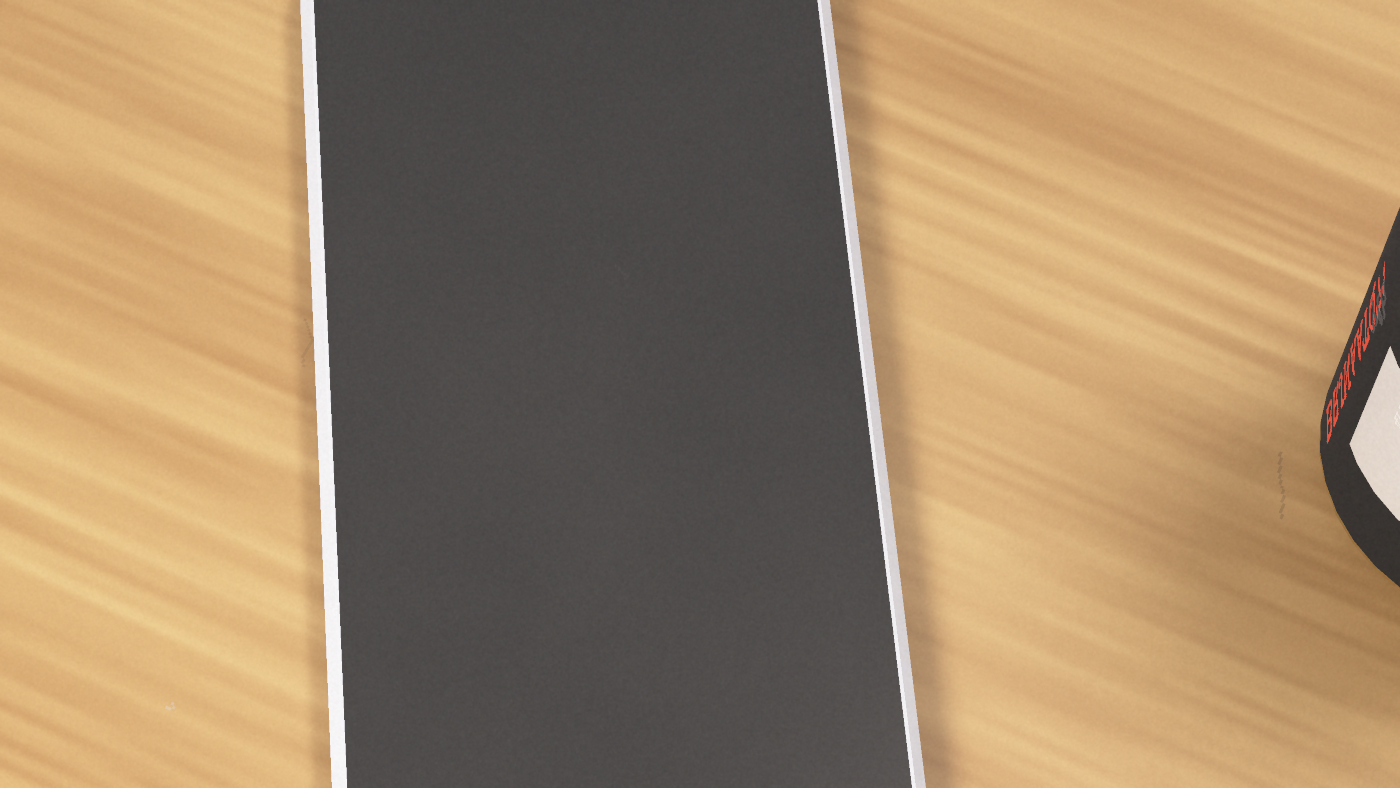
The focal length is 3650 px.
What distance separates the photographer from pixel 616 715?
1.555ft

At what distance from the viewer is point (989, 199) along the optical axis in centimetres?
52.2

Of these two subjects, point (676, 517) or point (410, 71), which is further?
point (410, 71)

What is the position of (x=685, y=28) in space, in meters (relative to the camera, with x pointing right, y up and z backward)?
(-0.002, 0.053, -0.525)

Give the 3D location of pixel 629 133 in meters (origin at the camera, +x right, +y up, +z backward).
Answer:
(-0.010, 0.037, -0.516)

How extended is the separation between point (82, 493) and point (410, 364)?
4.8cm

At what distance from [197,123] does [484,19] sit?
1.72 inches

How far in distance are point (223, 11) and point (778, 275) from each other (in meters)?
0.094

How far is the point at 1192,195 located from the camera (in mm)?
524

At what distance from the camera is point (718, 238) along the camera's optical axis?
50.8 cm

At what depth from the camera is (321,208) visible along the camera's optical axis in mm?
509

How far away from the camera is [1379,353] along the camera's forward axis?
18.28 inches

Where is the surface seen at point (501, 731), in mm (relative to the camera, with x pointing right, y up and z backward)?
(-26, -44, -472)

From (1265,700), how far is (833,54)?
112 mm

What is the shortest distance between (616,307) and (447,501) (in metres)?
0.037

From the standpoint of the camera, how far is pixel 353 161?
51.2 cm

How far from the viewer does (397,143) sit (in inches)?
20.24

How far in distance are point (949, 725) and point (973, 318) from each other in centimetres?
6.2

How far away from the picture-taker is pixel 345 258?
505 mm
